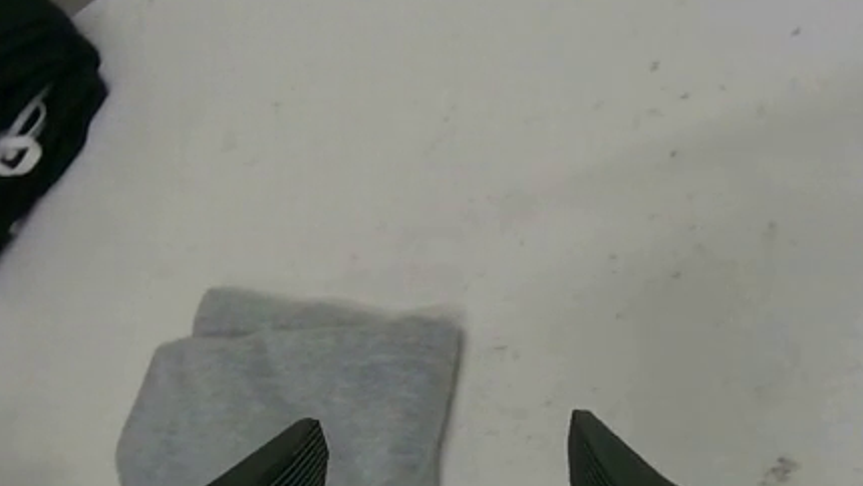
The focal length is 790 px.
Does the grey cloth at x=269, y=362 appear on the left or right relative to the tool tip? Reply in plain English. It's left for the grey cloth at x=269, y=362.
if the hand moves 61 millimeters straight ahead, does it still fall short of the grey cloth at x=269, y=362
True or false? true
